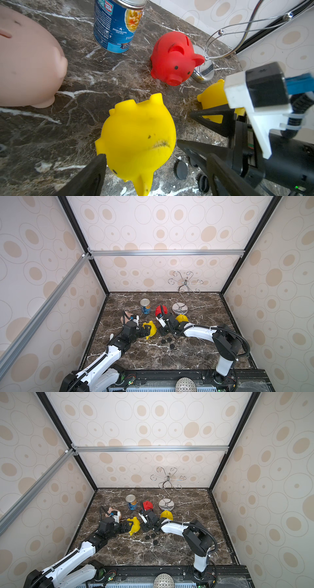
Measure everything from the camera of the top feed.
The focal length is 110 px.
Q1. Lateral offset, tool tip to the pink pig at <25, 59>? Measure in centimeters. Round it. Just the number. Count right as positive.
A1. -12

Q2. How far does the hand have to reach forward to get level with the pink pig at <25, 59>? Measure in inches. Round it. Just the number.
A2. 2

